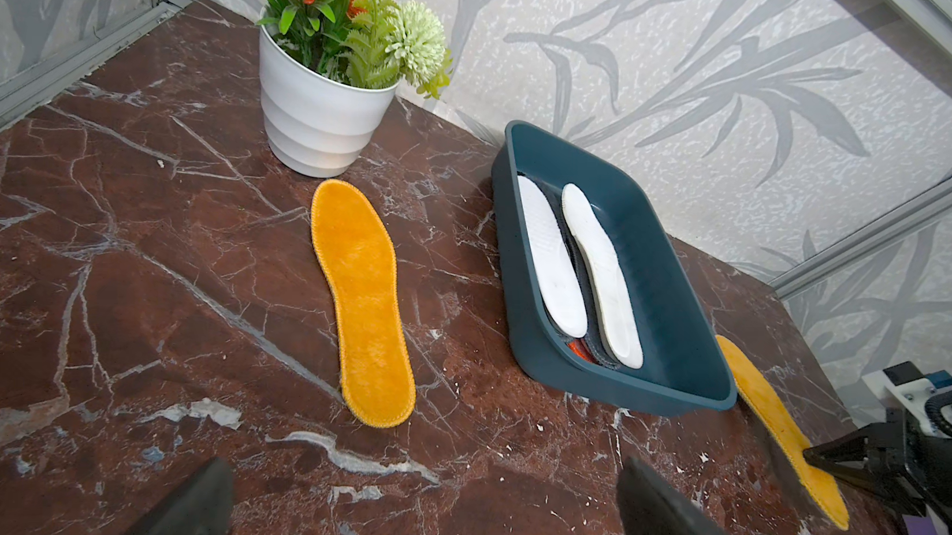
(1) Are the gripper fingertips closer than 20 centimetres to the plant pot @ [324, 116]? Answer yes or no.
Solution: No
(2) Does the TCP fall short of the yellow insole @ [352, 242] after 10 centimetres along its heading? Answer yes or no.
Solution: Yes
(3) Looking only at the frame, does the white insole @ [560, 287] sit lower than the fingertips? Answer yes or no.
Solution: No
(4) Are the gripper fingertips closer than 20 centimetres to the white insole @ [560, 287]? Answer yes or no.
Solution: No
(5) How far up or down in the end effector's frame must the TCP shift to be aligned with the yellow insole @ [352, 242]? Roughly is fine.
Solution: 7 centimetres down
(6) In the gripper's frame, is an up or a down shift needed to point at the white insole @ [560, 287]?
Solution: Down
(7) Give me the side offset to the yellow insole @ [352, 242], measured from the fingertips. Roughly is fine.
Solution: 7 centimetres to the left
